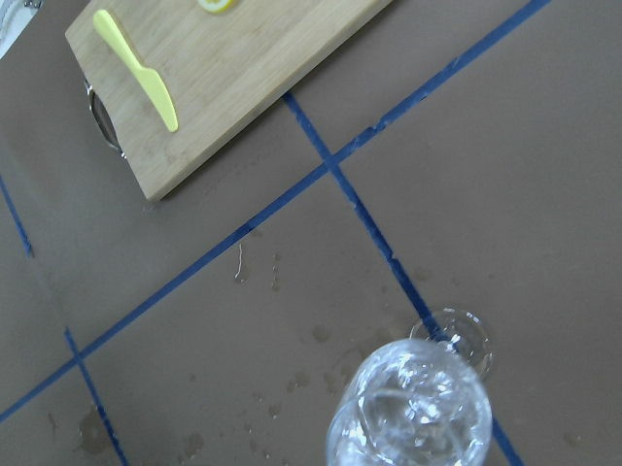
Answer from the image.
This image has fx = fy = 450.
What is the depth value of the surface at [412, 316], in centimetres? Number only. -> 38.9
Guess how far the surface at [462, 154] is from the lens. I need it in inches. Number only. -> 14.6
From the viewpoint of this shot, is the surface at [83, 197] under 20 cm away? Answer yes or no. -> no
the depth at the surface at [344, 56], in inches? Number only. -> 16.1
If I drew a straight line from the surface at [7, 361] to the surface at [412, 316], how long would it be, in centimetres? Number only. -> 56.0
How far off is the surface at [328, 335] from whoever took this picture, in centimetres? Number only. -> 42.0
